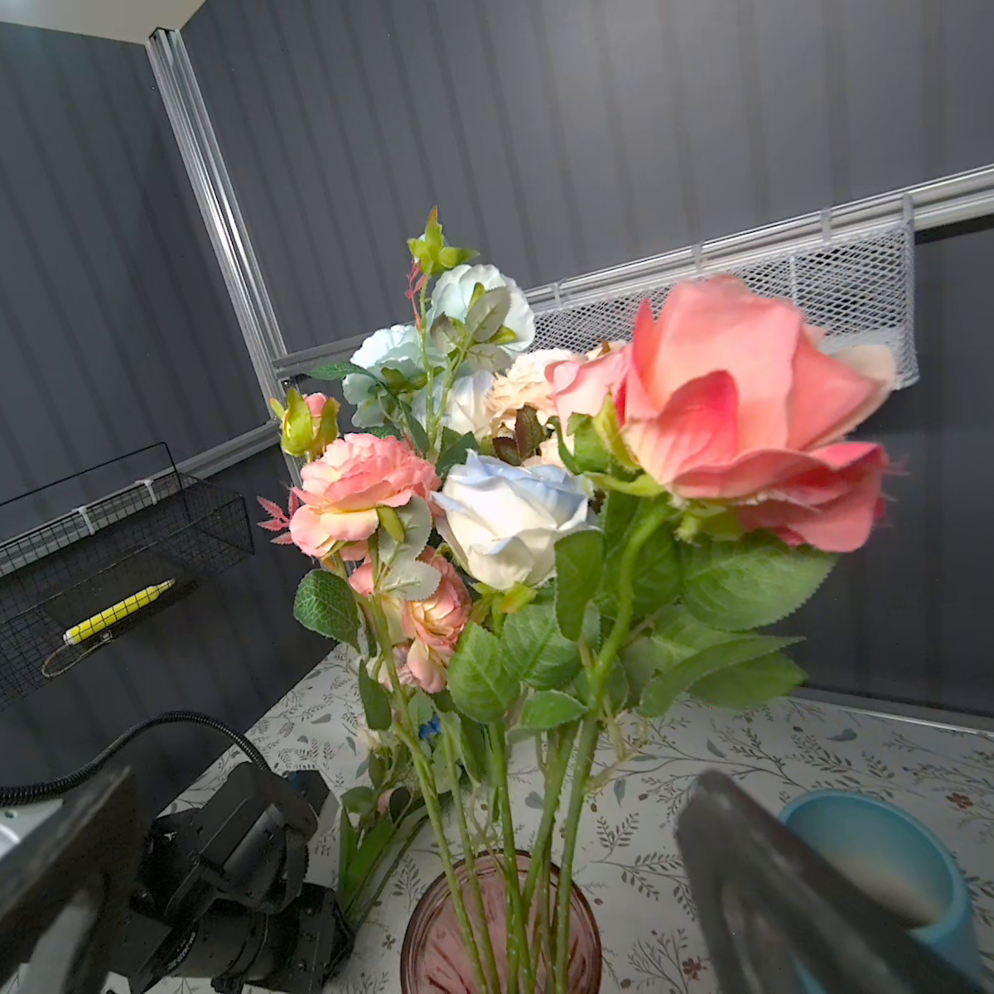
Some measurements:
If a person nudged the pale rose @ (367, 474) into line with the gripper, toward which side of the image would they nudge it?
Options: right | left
right
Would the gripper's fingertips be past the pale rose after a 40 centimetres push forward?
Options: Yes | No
Yes
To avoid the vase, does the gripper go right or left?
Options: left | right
left
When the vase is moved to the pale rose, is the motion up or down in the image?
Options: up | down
up
